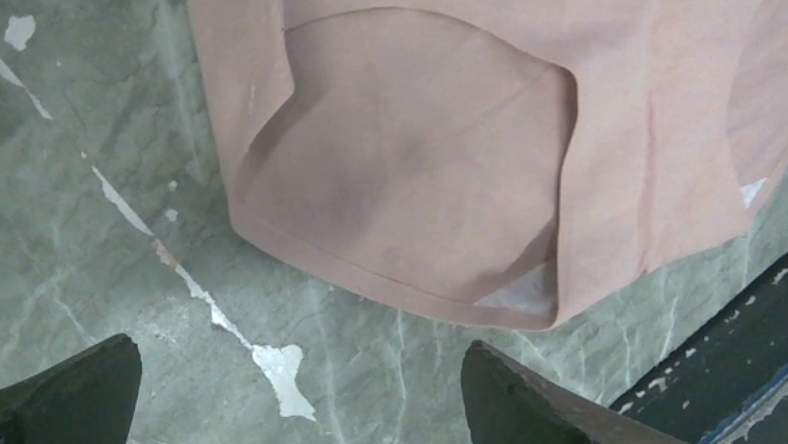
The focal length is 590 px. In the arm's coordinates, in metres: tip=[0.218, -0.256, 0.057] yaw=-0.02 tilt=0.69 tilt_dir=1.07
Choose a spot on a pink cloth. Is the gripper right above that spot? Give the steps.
Pink cloth: at (511, 119)
Going straight down, the gripper lands at: (252, 293)
Offset right in the image: about 0.092 m
Offset up in the image: about 0.056 m
Image right, in the arm's axes = (cos(yaw), sin(yaw)) = (cos(-0.02), sin(-0.02)) = (1.000, -0.020)
Image up, in the arm's axes = (-sin(yaw), cos(yaw)) = (0.020, 1.000)
Move = offset right * image right + offset up * image up = 0.092 * (1.000, -0.020) + 0.056 * (0.020, 1.000) = (0.093, 0.054) m
Goal = tip + move = (0.218, -0.256) + (0.093, 0.054) = (0.311, -0.202) m
Length of the move = sqrt(0.093^2 + 0.054^2) = 0.108 m
Lined up (within 0.02 m)? 0.108 >= 0.02, so no
